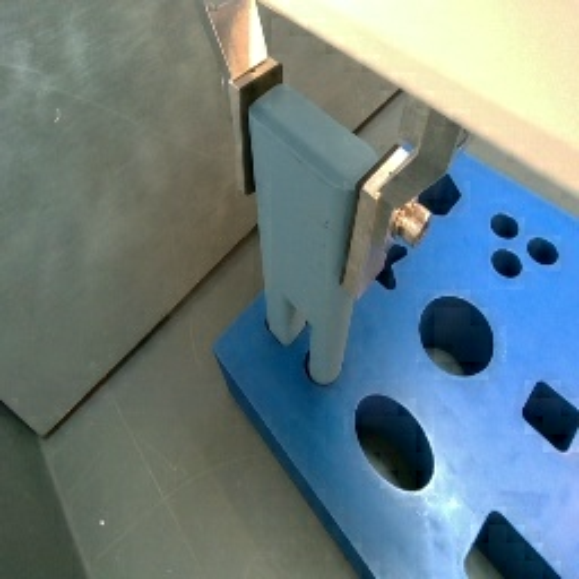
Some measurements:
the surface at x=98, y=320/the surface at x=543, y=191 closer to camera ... surface at x=98, y=320
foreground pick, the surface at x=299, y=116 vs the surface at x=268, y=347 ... surface at x=299, y=116
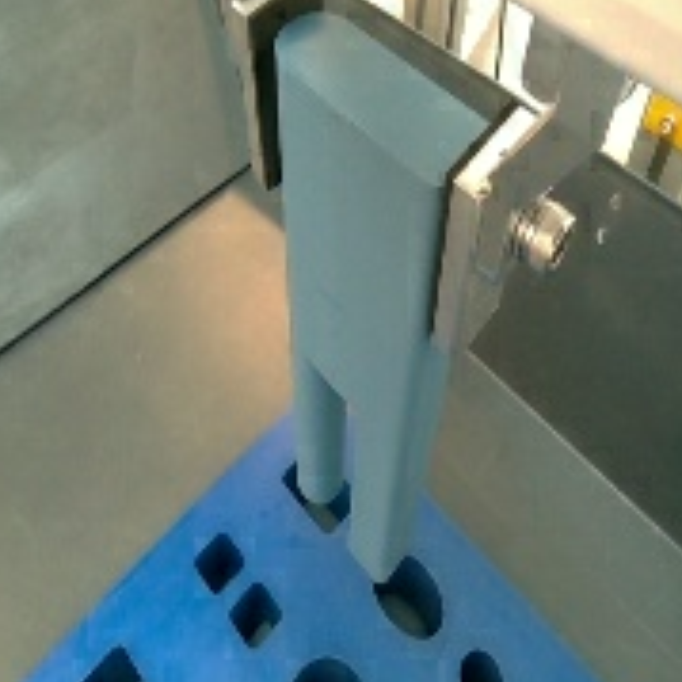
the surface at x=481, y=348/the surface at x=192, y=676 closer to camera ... surface at x=192, y=676
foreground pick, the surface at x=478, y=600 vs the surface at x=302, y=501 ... surface at x=478, y=600
